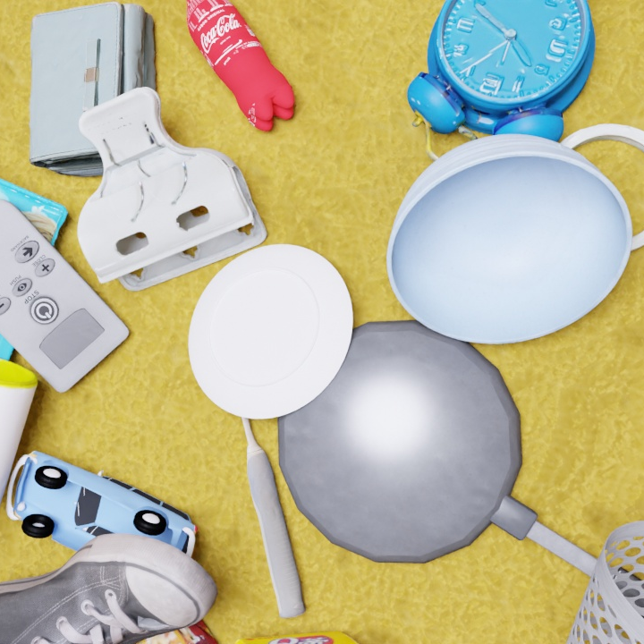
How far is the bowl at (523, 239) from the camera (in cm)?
54.7
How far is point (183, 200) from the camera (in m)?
0.541
